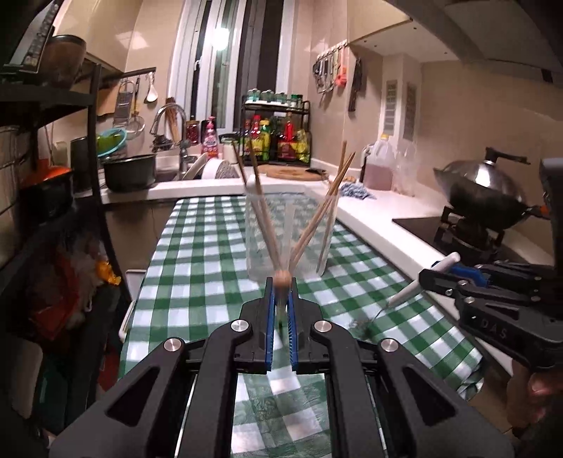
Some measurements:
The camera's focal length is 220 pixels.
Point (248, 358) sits 6.6 cm from the camera.
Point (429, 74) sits 66.9 cm from the camera.
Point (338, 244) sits 50.9 cm from the camera.
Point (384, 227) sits 48.9 cm from the camera.
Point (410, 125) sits 83.3 cm from the camera.
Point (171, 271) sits 36.2 cm from the camera.
